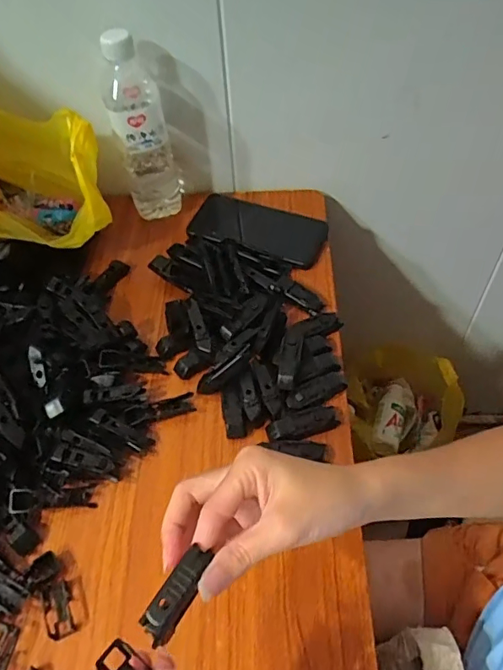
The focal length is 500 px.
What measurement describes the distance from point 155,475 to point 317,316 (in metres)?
0.23

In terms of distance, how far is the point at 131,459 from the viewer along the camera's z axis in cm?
45.9

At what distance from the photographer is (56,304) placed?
0.53 meters

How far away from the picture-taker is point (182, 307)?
0.53 meters

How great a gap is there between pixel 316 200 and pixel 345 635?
510 millimetres

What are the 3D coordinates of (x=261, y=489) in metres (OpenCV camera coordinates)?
(0.006, 0.089, 0.285)

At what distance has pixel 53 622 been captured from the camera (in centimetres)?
38.2

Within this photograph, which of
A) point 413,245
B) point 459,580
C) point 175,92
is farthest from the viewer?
point 413,245

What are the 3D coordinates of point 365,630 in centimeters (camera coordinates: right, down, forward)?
(8.5, 22.1, 37.3)

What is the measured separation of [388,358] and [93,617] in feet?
2.30

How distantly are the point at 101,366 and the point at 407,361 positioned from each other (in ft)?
2.08

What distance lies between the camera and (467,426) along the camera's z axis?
3.643ft

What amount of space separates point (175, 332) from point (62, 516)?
0.20 m

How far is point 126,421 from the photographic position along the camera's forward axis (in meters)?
0.47

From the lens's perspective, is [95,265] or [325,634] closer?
[325,634]

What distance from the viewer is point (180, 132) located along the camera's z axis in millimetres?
630

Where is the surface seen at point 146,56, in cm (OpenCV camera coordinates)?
(-11.9, -31.6, 56.5)

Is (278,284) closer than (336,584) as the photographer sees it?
No

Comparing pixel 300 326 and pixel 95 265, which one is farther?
pixel 95 265

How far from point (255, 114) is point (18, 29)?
29.3 cm

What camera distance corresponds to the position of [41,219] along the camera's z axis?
60.8cm

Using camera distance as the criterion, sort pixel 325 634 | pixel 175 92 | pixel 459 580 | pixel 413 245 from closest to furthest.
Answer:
1. pixel 325 634
2. pixel 459 580
3. pixel 175 92
4. pixel 413 245

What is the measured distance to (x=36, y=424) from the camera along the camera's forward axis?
444 millimetres
